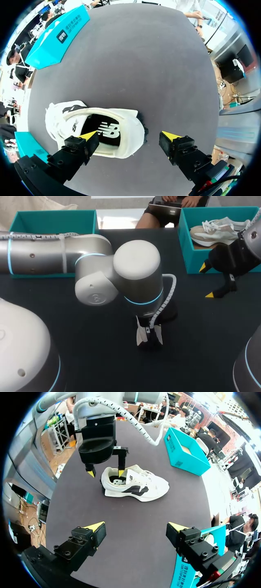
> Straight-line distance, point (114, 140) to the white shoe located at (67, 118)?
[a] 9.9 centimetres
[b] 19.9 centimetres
[a]
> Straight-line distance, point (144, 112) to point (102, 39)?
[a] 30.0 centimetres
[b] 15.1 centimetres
[a]
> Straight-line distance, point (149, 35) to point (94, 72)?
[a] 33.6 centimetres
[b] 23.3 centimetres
[b]
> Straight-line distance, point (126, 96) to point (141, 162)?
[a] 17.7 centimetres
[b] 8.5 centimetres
[a]
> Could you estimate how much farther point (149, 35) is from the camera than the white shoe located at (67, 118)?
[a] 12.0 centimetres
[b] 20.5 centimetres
[a]
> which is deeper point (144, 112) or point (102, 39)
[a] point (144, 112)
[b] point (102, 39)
[b]
